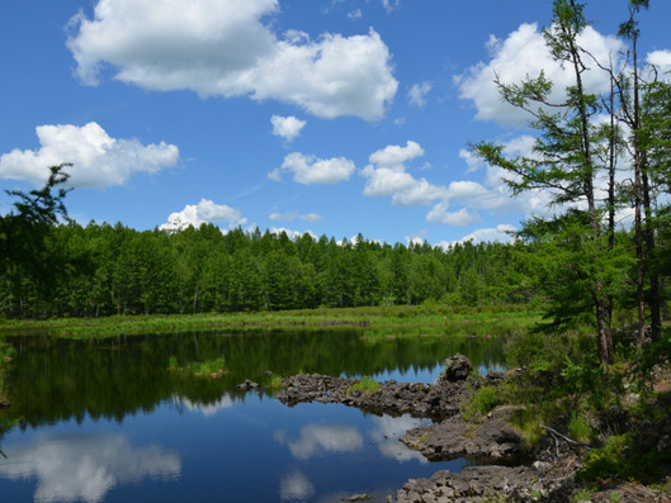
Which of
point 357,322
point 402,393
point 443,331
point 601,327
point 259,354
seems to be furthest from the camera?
point 357,322

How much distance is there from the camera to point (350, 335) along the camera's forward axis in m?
58.9

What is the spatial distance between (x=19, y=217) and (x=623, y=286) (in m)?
19.9

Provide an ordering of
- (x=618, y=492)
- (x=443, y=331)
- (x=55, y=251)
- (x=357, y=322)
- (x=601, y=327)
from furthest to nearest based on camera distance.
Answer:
(x=357, y=322), (x=443, y=331), (x=601, y=327), (x=618, y=492), (x=55, y=251)

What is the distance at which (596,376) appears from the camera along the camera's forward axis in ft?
54.4

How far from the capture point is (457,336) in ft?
180

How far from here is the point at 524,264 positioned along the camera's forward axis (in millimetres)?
17095

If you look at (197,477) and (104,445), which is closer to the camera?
(197,477)

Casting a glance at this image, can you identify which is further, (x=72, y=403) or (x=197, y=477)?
(x=72, y=403)

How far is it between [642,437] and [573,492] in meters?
3.66

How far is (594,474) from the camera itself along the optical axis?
1048cm

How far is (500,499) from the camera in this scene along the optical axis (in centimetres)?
1097

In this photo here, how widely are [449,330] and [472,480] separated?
47.0 metres

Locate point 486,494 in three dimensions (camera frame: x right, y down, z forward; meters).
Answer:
(3.87, 6.25, 11.91)

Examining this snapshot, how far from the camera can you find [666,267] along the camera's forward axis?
1223cm

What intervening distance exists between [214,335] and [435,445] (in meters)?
48.2

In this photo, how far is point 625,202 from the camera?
19.0 meters

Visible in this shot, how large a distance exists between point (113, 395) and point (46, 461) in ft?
36.8

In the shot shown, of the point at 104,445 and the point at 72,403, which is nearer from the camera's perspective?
the point at 104,445

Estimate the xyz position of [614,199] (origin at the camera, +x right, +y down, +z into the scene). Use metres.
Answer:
(11.34, -2.11, 18.91)

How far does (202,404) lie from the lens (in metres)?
26.2

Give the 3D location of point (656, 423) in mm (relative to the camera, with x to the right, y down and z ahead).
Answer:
(8662, 4660, 12559)

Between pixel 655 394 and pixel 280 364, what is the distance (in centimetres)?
2813
